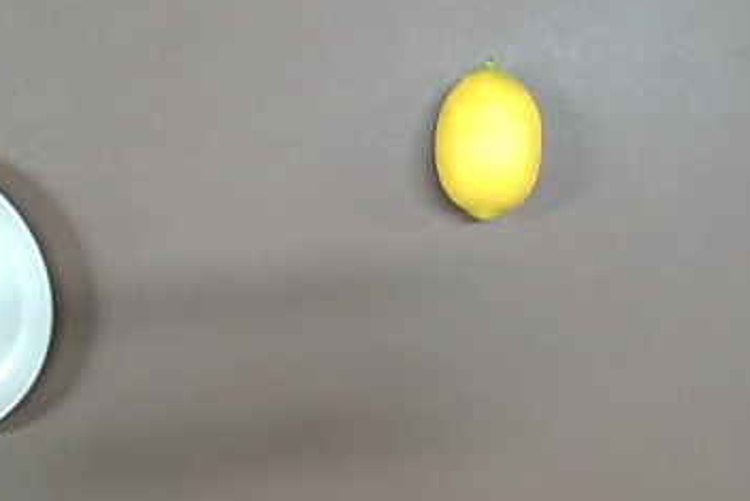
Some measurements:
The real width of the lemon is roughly 0.065 m.
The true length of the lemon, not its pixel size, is 0.092 m.
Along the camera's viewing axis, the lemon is 0.471 m out.
